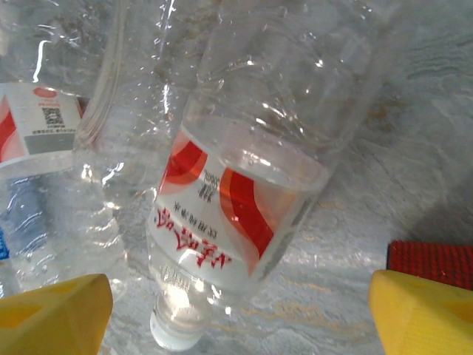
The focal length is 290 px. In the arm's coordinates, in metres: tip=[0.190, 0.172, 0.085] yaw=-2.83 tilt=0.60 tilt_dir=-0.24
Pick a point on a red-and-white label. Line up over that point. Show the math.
Red-and-white label: pixel (236, 192)
Where the gripper would land: (263, 266)
Error right in the image ~ -0.005 m
Error up in the image ~ 0.030 m
Image right, in the arm's axes = (cos(yaw), sin(yaw)) = (cos(-2.83), sin(-2.83)) = (-0.952, -0.307)
Image up, in the arm's axes = (-sin(yaw), cos(yaw)) = (0.307, -0.952)
Move = error right * image right + error up * image up = -0.005 * (-0.952, -0.307) + 0.030 * (0.307, -0.952) = (0.014, -0.027) m
Goal = tip + move = (0.190, 0.172) + (0.014, -0.027) = (0.204, 0.145) m
Length of the move = sqrt(0.014**2 + (-0.027)**2) = 0.030 m
Lined up before moving (within 0.02 m)? 0.030 >= 0.02, so no
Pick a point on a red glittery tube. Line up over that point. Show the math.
Red glittery tube: pixel (432, 263)
Where the gripper would land: (263, 266)
Error right in the image ~ 0.054 m
Error up in the image ~ 0.001 m
Image right, in the arm's axes = (cos(yaw), sin(yaw)) = (cos(-2.83), sin(-2.83)) = (-0.952, -0.307)
Image up, in the arm's axes = (-sin(yaw), cos(yaw)) = (0.307, -0.952)
Move = error right * image right + error up * image up = 0.054 * (-0.952, -0.307) + 0.001 * (0.307, -0.952) = (-0.051, -0.018) m
Goal = tip + move = (0.190, 0.172) + (-0.051, -0.018) = (0.139, 0.154) m
Length of the move = sqrt((-0.051)**2 + (-0.018)**2) = 0.054 m
Lined up before moving (within 0.02 m)? 0.054 >= 0.02, so no
